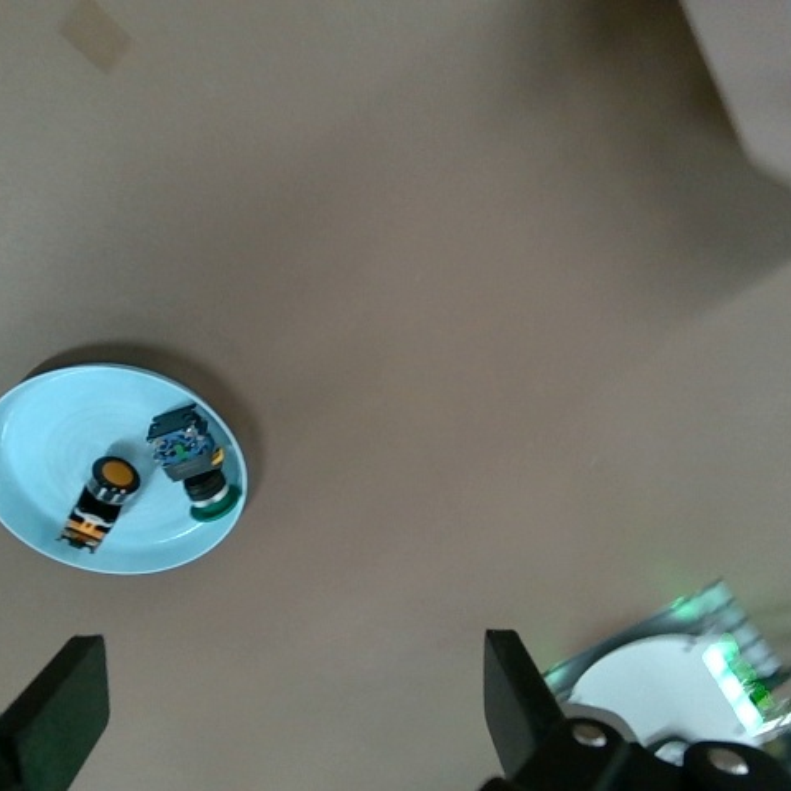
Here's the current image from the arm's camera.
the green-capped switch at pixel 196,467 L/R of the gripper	left
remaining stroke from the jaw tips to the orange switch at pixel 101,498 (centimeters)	27
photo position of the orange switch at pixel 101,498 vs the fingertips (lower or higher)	higher
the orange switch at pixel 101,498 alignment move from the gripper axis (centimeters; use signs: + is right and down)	-15, 3
